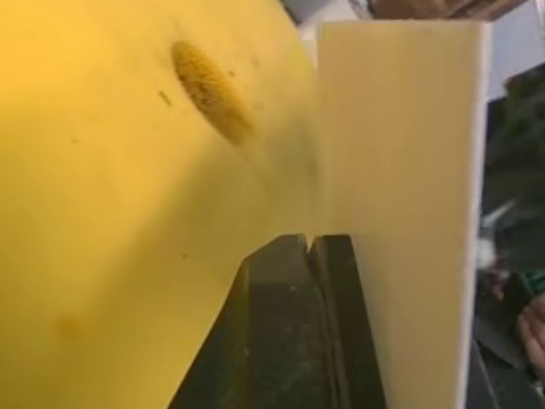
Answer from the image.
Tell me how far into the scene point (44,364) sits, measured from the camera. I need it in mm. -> I'd say 142 millimetres.
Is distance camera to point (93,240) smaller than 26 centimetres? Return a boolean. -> True
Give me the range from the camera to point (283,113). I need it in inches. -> Around 12.3 inches.
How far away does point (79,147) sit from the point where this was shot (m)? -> About 0.184 metres from the camera.
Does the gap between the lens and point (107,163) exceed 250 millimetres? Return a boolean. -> False
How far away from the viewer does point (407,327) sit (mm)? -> I'd estimate 62 millimetres.
